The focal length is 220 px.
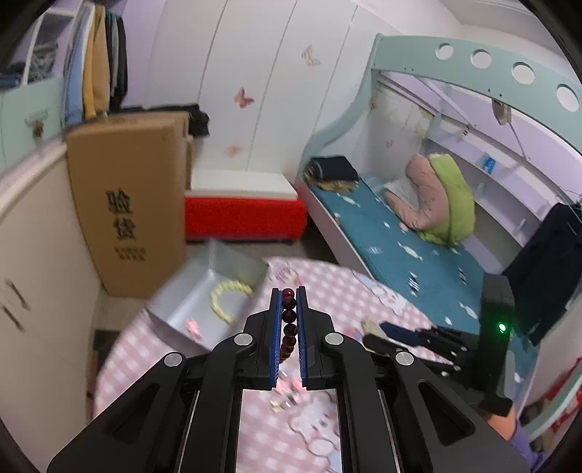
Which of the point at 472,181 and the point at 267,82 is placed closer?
the point at 267,82

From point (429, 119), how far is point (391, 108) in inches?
20.10

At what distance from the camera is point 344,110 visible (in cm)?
135.7

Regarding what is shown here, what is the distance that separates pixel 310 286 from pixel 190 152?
94.6cm

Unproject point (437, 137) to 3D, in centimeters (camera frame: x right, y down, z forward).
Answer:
(137.9, -96.9, 156.6)

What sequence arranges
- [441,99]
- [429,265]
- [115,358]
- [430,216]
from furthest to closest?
[441,99], [430,216], [429,265], [115,358]

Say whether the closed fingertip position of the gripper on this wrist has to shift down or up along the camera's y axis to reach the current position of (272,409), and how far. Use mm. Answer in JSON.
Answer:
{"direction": "down", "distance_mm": 155}

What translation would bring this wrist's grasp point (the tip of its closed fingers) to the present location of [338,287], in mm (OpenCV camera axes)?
(90, 44, 254)

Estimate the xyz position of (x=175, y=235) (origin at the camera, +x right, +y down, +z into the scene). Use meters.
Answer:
(-0.445, -0.028, 0.816)

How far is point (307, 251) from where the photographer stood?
61.54 inches

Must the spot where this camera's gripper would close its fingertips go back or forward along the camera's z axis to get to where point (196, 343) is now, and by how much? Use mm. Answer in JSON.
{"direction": "forward", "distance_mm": 55}

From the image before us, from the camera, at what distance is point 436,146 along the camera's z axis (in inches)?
62.07

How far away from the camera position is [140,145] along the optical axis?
1.770 ft

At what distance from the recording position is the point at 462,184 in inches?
46.58

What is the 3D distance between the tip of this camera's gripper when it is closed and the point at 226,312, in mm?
190

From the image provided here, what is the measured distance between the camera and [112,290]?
2.870ft

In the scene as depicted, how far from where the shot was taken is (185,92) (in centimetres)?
99.5

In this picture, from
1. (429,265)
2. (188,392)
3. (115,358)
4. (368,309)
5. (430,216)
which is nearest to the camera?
(188,392)

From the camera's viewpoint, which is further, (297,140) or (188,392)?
(297,140)

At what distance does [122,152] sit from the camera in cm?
53.0

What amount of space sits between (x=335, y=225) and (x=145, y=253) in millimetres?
941

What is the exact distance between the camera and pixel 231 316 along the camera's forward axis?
288 mm

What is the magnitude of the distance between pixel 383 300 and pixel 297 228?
1117 mm

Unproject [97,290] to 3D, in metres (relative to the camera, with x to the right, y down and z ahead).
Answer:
(-0.929, 0.235, 0.788)

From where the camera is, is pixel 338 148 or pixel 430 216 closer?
pixel 430 216

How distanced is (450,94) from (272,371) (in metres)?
2.42

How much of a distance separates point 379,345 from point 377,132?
1.77 meters
